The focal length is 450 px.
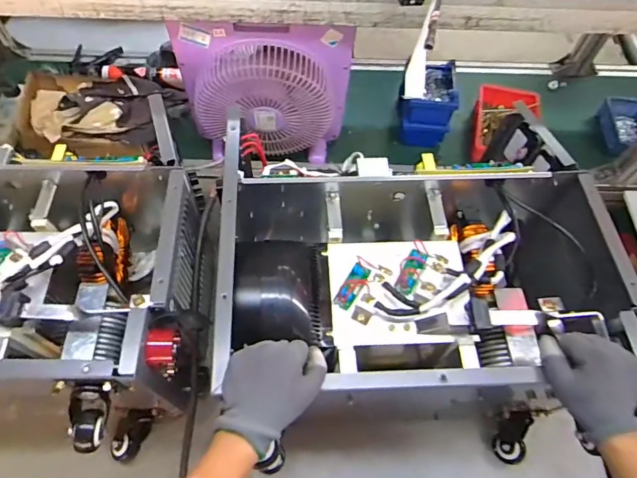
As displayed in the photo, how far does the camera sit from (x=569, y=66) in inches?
49.21

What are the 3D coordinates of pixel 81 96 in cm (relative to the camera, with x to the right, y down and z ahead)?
(-49.0, -29.5, 91.7)

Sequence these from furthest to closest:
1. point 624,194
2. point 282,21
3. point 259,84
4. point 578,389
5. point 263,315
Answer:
point 624,194, point 259,84, point 282,21, point 263,315, point 578,389

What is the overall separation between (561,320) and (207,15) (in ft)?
2.233

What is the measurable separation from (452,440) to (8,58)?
4.418 ft

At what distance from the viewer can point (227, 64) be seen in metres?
0.783

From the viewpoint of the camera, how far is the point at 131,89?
992 mm

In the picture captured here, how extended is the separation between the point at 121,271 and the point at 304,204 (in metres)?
0.324

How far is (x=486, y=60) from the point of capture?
4.550 ft

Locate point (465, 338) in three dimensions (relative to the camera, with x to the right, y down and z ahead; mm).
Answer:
(192, 130, 605)

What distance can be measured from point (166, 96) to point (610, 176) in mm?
1057

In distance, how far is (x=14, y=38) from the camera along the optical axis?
3.665ft

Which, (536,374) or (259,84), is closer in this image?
(536,374)

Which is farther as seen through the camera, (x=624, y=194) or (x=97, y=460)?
(x=624, y=194)

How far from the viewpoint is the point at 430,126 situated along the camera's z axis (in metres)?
1.003

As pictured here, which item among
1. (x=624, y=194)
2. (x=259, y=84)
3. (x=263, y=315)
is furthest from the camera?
(x=624, y=194)

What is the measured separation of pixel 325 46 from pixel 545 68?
0.819 metres

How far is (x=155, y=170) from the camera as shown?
645mm

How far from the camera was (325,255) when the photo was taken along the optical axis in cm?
66.9

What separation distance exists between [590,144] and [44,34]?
1389 mm

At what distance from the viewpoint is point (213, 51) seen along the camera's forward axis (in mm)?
771

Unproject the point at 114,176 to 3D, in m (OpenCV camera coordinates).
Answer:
(-0.325, -0.100, 0.709)

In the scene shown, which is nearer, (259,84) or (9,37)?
(259,84)
